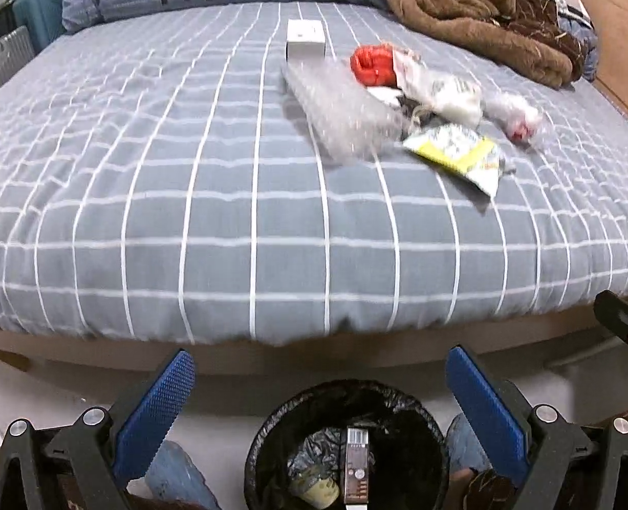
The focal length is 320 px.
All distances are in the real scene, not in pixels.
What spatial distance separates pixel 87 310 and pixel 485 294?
313mm

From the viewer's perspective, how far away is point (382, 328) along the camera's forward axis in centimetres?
21.6

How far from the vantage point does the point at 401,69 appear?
29.9cm

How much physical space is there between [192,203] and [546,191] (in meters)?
0.34

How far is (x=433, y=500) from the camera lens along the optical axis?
0.32 m

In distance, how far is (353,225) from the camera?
0.702ft

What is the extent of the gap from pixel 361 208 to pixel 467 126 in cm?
19.8

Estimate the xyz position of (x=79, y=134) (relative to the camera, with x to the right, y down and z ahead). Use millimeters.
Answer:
(-259, -136, 258)

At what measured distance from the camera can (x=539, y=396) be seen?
0.62 m

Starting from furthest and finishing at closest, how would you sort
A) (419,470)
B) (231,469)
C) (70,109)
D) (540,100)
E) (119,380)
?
(119,380) → (231,469) → (540,100) → (419,470) → (70,109)

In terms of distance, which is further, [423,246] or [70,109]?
[70,109]

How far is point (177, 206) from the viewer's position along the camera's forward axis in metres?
0.21

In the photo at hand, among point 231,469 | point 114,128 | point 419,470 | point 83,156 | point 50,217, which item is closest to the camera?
point 50,217

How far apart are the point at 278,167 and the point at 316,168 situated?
2.9 centimetres

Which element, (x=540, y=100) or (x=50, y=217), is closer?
(x=50, y=217)

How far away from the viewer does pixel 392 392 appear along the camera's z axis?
39.7 centimetres

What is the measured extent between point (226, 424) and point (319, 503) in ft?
0.82

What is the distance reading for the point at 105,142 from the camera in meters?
0.24

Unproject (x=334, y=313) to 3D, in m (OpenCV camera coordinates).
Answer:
(0.013, 0.038, 0.203)

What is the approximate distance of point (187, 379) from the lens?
99 mm

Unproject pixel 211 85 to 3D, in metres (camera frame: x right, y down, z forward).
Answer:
(-0.120, -0.199, 0.316)

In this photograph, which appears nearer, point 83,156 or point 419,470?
point 83,156

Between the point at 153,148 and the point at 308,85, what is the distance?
14.5 cm
